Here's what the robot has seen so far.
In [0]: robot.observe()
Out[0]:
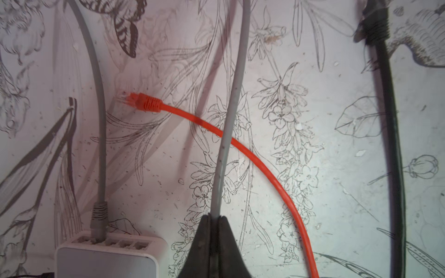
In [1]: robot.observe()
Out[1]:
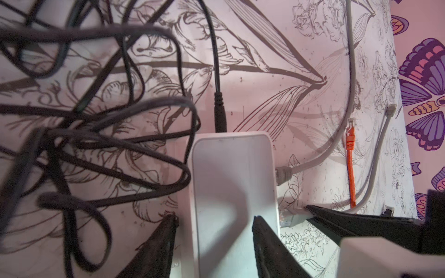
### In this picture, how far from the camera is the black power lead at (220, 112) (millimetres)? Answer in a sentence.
The depth is 119 mm.

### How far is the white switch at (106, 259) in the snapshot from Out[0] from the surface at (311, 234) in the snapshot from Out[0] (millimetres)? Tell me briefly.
Close to 187 mm.

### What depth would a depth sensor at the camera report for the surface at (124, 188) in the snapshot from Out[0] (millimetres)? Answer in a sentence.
The camera is 162 mm from the surface at (124, 188) in the snapshot from Out[0].

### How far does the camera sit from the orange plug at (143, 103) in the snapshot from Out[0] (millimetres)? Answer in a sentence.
I'd estimate 147 mm.

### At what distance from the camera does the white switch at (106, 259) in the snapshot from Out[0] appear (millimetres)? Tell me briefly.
Estimated at 142 mm.

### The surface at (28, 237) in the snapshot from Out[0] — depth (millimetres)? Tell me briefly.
Around 176 mm.

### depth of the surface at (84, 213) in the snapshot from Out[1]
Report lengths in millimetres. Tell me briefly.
About 77 mm.

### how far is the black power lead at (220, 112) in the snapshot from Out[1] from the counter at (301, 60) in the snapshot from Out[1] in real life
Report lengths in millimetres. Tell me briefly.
Estimated: 139 mm.

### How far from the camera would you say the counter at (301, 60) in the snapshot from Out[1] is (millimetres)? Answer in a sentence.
I'd estimate 188 mm.

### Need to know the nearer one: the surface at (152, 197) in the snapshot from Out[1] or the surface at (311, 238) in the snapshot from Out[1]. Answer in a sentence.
The surface at (152, 197) in the snapshot from Out[1] is the nearer one.

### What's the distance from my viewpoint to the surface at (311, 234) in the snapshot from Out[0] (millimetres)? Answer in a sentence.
It's roughly 142 mm from the lens.

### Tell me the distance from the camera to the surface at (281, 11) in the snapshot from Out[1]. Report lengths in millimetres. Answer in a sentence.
I'd estimate 173 mm.

